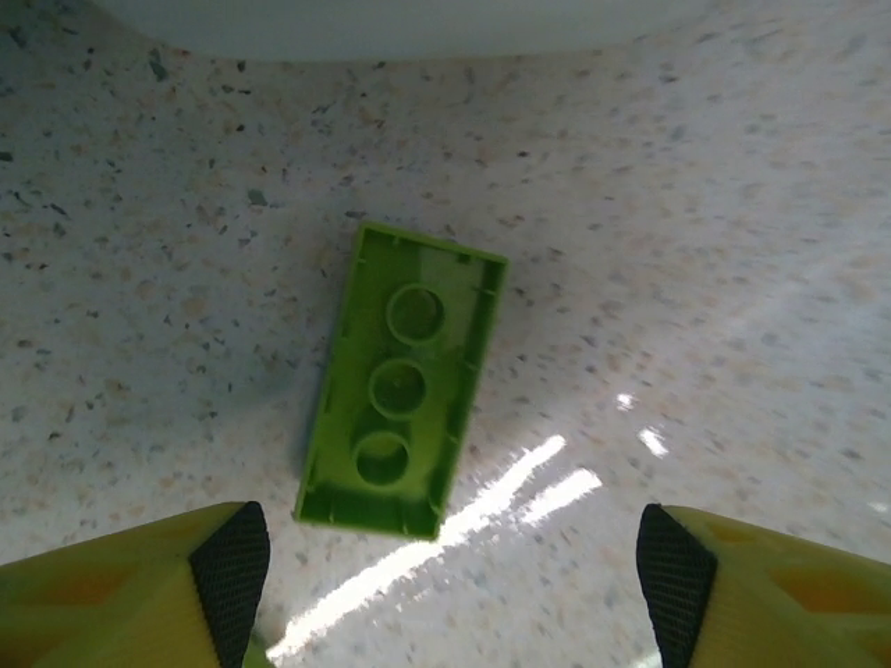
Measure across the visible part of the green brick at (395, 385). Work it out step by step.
Real size ≈ 3.1 cm
Opposite edges: (328, 369), (472, 404)
Size in the image = √((472 − 328)² + (404 − 369)²) = 148 px
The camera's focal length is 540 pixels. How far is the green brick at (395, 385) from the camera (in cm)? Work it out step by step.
Depth = focal length × real size ÷ size in the image = 540 × 3.1 ÷ 148 = 11.3 cm
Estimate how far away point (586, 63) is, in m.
0.12
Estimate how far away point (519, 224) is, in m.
0.12
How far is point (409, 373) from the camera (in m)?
0.12
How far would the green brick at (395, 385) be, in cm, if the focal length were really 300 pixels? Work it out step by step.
Depth = focal length × real size ÷ size in the image = 300 × 3.1 ÷ 148 = 6.3 cm
